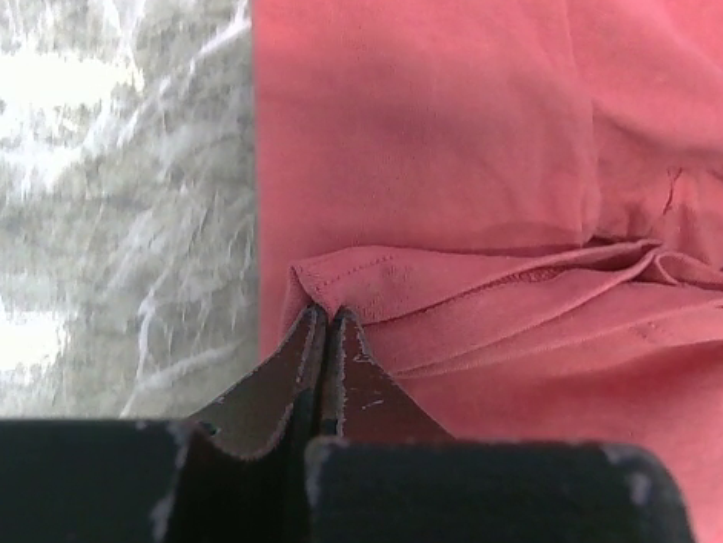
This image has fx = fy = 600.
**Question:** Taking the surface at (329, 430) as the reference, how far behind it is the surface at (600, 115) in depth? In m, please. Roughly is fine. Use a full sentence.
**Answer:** Compared with the surface at (329, 430), the surface at (600, 115) is farther from the lens by 0.11 m.

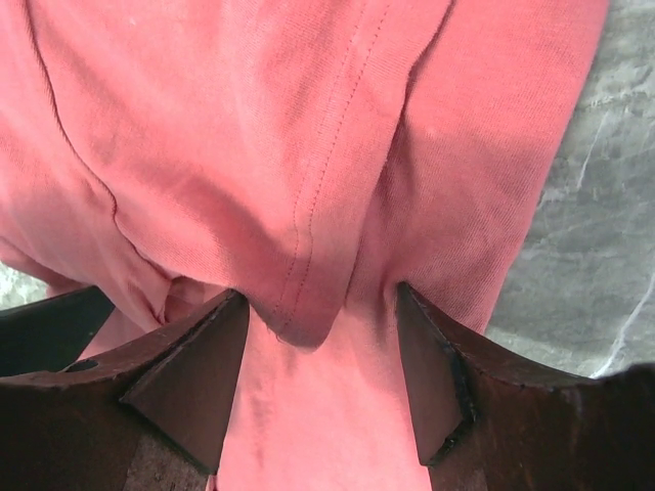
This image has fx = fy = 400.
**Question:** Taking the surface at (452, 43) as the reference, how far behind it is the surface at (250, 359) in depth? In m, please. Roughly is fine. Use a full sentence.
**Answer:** Compared with the surface at (452, 43), the surface at (250, 359) is farther from the lens by 0.08 m.

